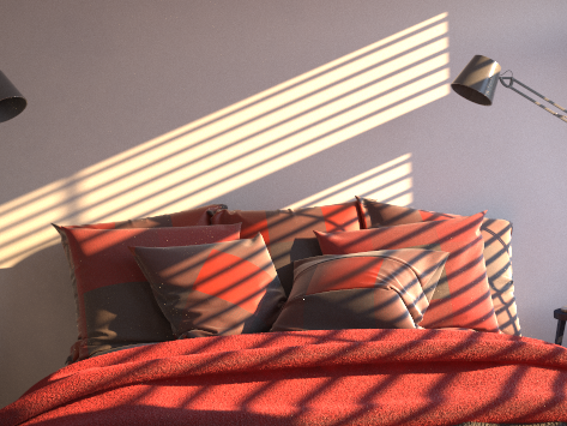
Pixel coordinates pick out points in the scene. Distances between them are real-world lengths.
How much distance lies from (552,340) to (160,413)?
2784 mm

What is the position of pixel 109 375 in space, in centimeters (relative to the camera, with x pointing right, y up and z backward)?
(-49, -45, -298)

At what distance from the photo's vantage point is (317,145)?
5008mm

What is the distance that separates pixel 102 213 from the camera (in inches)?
196

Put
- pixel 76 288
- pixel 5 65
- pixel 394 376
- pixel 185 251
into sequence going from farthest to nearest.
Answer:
1. pixel 5 65
2. pixel 76 288
3. pixel 185 251
4. pixel 394 376

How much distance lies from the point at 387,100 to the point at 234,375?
225 cm

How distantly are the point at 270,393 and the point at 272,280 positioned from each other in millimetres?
1398

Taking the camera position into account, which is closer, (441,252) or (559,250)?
(441,252)

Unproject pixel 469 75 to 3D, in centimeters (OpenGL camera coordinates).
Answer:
(77, 57, -444)

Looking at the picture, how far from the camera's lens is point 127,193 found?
4979 millimetres

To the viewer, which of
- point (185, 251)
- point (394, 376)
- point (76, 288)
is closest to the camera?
point (394, 376)

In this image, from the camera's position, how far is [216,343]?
3.36 m

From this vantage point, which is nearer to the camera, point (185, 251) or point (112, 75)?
point (185, 251)

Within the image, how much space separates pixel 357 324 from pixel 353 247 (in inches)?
24.4

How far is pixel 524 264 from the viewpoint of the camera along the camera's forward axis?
16.6ft

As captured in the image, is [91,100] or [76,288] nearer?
[76,288]

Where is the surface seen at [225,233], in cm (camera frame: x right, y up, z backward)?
(-25, -9, -459)

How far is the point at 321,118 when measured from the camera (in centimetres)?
500

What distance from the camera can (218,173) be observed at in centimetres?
499

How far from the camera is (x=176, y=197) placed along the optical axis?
4.99 m

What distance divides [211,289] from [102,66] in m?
1.36

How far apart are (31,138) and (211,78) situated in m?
0.86

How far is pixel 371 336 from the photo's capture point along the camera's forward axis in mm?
3369
